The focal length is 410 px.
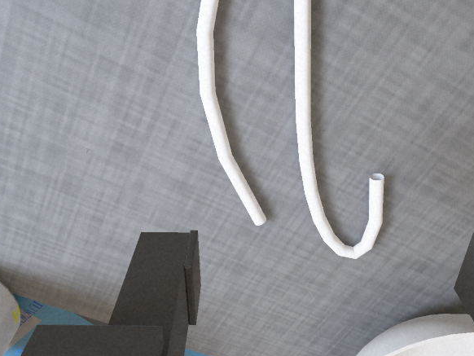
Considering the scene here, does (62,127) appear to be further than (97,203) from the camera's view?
No

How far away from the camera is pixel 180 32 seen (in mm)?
170

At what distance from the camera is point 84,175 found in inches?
8.09

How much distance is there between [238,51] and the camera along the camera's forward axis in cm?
17.4

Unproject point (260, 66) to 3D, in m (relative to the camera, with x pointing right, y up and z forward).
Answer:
(0.010, 0.048, 0.178)

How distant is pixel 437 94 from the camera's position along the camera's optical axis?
18.4 centimetres

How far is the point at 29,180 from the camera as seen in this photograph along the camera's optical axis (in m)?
0.21

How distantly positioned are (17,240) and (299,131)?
6.42 inches

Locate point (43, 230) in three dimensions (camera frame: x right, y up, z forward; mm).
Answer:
(-105, -29, 223)

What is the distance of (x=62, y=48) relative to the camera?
6.84 inches

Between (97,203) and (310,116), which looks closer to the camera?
(310,116)

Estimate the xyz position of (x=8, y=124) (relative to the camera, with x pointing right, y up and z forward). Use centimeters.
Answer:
(-10.5, 2.5, 19.1)

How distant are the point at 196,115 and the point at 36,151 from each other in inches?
3.11

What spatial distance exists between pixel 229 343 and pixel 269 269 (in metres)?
0.07

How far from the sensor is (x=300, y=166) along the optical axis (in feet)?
0.65

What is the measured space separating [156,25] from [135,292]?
120 millimetres

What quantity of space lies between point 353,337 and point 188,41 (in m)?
0.21

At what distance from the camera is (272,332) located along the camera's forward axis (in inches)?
10.43

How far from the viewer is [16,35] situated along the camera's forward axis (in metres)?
0.17

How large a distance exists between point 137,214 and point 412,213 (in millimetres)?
144
